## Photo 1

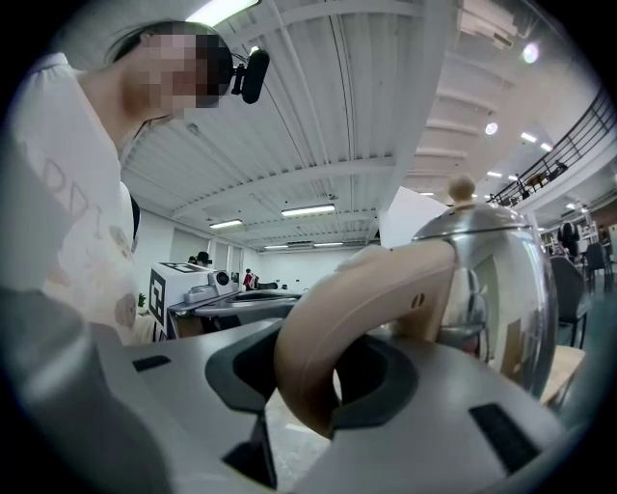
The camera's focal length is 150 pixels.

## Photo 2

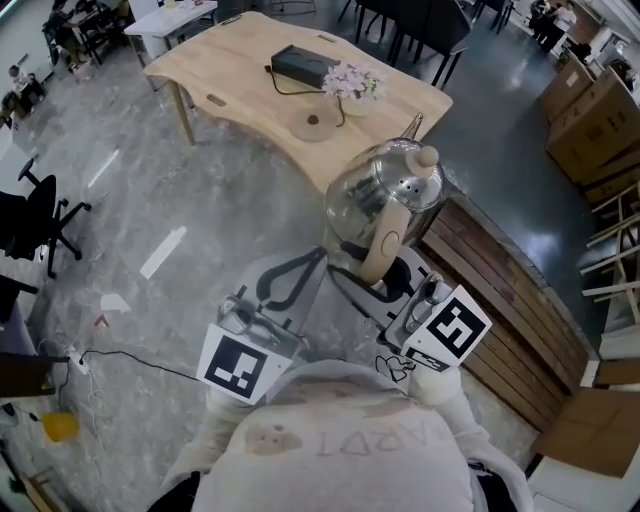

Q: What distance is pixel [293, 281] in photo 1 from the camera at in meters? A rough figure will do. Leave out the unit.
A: 5.4
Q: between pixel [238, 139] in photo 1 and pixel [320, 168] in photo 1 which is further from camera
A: pixel [320, 168] in photo 1
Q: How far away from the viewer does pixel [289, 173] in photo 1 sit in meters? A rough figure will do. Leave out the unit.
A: 2.3
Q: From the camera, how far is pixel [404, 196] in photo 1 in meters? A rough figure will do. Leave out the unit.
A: 3.4
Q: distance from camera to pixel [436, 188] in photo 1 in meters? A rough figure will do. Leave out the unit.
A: 5.8
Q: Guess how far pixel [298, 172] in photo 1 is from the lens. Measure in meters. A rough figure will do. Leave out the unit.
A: 2.2
